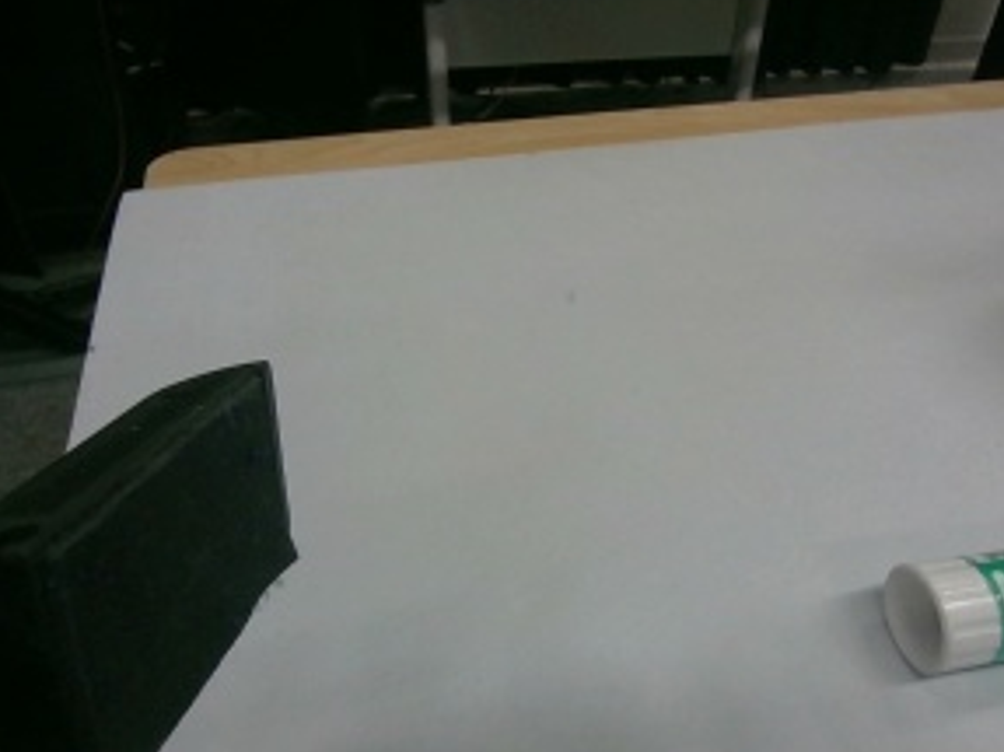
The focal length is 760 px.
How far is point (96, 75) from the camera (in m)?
1.22
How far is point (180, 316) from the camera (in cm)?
28.5
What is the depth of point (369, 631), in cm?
18.8
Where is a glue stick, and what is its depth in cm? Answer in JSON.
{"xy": [984, 610], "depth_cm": 17.3}
